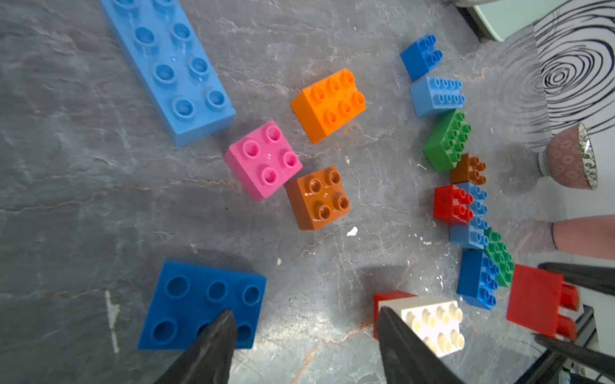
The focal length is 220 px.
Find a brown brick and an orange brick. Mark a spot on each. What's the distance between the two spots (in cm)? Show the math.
Brown brick: at (318, 197), depth: about 13.4 cm
Orange brick: at (329, 105), depth: about 14.7 cm
Gap across the image: about 6.0 cm
Depth gap = 14.7 - 13.4 = 1.3 cm
Distance = sqrt(gap across the image^2 + depth gap^2) = sqrt(6.0^2 + 1.3^2) = 6.1 cm
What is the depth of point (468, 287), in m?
0.224
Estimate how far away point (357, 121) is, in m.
0.187
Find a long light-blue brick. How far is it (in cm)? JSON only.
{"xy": [167, 66], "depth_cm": 9.7}
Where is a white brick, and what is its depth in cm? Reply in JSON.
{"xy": [436, 319], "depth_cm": 14.2}
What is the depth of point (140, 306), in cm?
10.0
